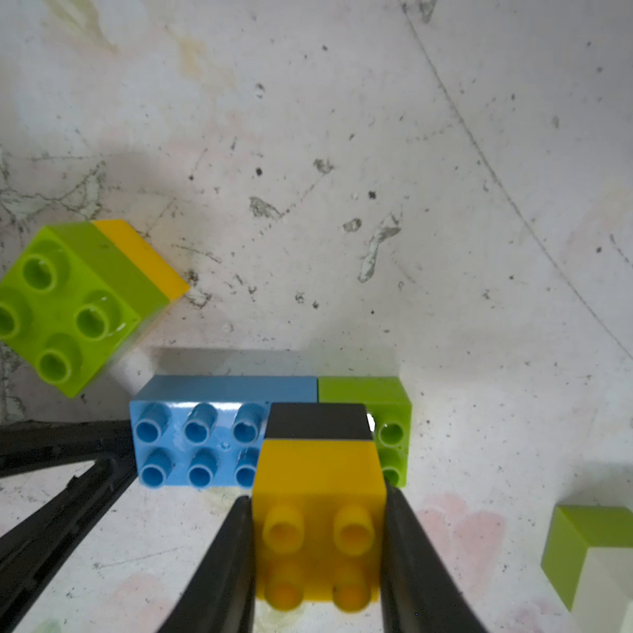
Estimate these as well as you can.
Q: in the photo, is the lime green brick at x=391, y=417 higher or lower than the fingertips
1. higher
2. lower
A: 1. higher
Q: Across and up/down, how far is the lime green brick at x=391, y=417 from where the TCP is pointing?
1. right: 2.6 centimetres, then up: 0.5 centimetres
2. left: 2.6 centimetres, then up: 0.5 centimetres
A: 1. right: 2.6 centimetres, then up: 0.5 centimetres
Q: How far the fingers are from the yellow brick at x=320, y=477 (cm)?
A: 1.6 centimetres
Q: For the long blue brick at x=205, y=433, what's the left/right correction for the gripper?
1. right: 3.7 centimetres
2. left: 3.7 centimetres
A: 2. left: 3.7 centimetres
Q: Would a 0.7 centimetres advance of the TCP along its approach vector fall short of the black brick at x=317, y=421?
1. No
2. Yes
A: 2. Yes
